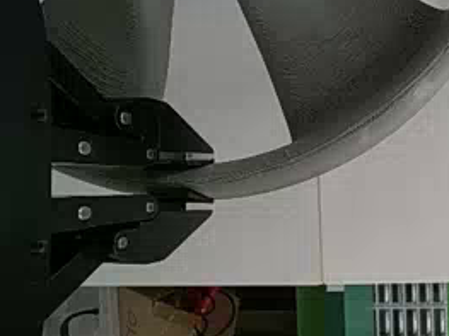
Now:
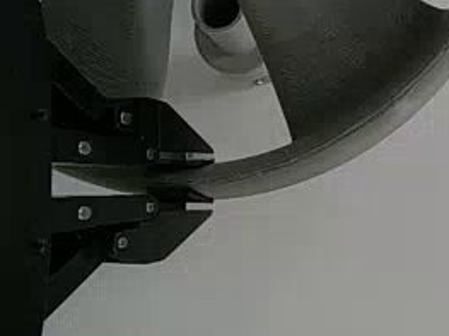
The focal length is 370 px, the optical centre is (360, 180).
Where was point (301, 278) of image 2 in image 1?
out of view
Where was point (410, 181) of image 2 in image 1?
out of view
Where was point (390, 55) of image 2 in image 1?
moved
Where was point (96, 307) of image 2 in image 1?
[368, 246]
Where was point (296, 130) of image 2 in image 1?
on the gripper
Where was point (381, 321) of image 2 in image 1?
out of view
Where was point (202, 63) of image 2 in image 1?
hidden
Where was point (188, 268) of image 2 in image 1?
[445, 206]
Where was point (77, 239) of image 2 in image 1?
on the gripper
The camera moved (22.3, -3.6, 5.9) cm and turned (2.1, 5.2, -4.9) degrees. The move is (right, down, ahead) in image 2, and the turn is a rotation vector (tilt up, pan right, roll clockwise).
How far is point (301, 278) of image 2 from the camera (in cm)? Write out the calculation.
In image 1: out of view, so can't triangulate
Depth by eye ≈ 36.3 cm
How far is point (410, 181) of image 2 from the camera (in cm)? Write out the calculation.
In image 1: out of view, so can't triangulate
Depth by eye ≈ 36.8 cm
